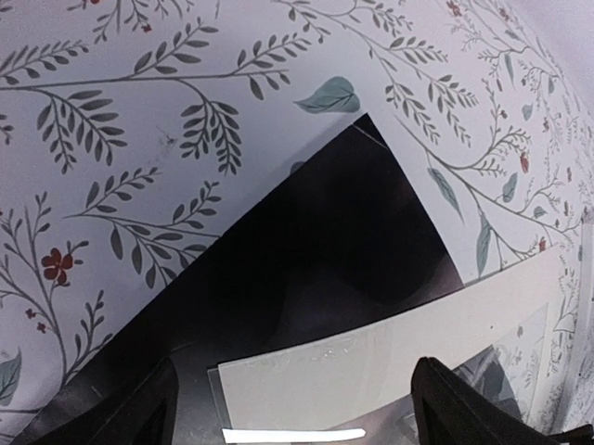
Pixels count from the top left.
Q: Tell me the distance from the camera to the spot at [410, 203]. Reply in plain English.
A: The range from the camera to the spot at [410, 203] is 5.8 in.
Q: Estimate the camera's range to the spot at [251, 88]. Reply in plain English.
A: Seen from the camera, the spot at [251, 88] lies at a depth of 4.7 in.
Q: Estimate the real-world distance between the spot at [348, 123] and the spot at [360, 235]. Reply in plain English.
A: distance from the spot at [348, 123] to the spot at [360, 235] is roughly 2.0 in
